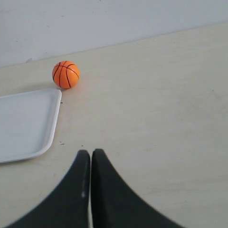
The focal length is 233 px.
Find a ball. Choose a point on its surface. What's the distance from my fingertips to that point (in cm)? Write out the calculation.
Where the fingertips would meet: at (91, 166), depth: about 12.0 cm
Ball: at (66, 74), depth: about 49.9 cm
Ahead = object depth - fingertip depth = 49.9 - 12.0 = 37.9 cm
Right of the fingertips: about -5.3 cm
Down from the fingertips: about -9.6 cm
Straight-line distance = sqrt(ahead^2 + right^2 + down^2) = sqrt(37.9^2 + (-5.3)^2 + (-9.6)^2) = 39.5 cm
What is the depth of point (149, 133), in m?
0.363
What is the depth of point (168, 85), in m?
0.454
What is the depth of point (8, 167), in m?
0.367
